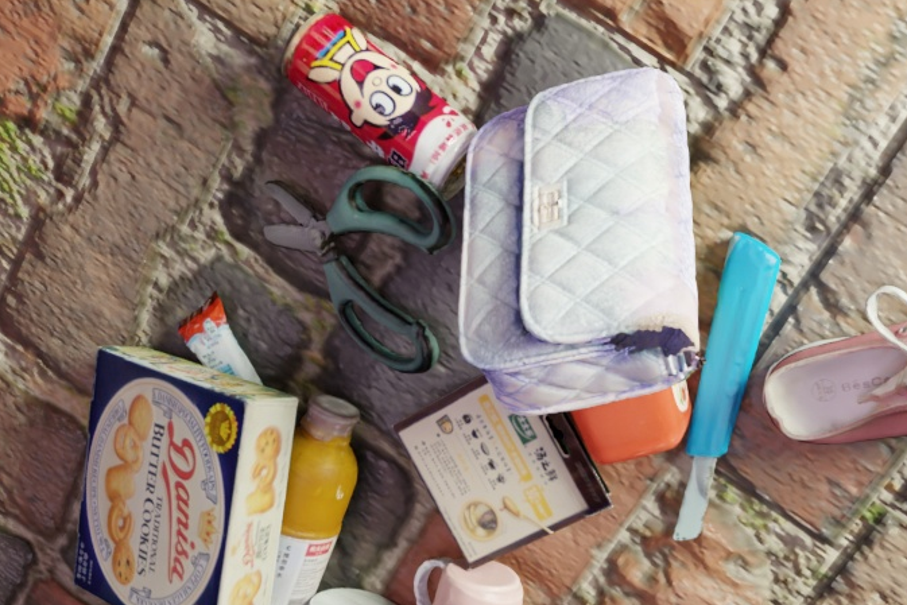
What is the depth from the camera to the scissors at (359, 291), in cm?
82.8
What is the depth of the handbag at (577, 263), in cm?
71.2
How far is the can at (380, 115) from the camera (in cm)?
79.0
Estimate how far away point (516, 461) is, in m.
0.79
